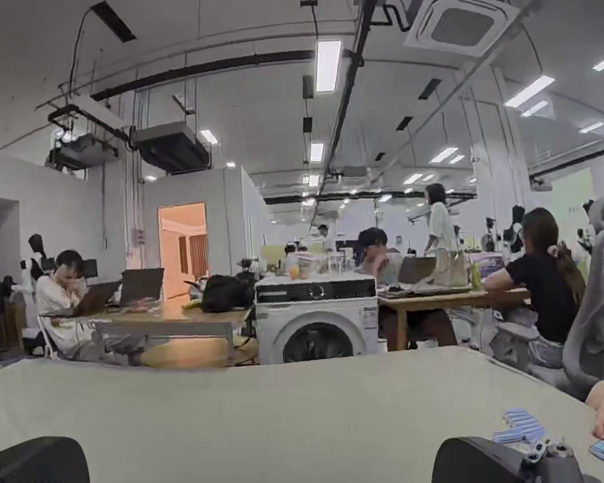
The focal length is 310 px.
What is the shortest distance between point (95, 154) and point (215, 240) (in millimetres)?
3105

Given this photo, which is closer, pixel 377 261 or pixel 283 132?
pixel 377 261

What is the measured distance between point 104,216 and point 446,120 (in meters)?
8.398

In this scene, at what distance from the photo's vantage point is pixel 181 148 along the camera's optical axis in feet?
17.545

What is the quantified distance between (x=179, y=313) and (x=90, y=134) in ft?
16.960

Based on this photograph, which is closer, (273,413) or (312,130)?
(273,413)

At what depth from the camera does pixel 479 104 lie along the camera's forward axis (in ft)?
19.313

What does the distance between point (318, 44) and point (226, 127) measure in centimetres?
573.5

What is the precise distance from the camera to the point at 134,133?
16.164 ft

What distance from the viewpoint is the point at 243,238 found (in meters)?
6.467

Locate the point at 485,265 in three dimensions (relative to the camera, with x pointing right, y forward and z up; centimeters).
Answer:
(106.2, 158.2, -9.7)

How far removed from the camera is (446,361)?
97.7cm

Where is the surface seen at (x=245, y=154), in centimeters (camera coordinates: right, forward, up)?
(-157.5, 863.7, 256.5)

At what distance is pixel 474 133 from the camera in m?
6.162

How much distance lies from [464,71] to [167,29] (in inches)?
243.00

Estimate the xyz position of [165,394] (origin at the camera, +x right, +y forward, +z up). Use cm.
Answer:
(-39.8, 76.2, -44.8)

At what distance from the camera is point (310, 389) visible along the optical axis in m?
0.821

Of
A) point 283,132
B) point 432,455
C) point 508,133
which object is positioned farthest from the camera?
point 283,132

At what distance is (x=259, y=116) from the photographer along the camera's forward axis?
317.85 inches

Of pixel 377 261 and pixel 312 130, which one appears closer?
pixel 377 261

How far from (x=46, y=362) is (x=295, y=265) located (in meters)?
1.330

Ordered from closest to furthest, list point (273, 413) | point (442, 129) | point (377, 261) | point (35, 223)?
point (273, 413)
point (377, 261)
point (35, 223)
point (442, 129)

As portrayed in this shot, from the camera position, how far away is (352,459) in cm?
46.3
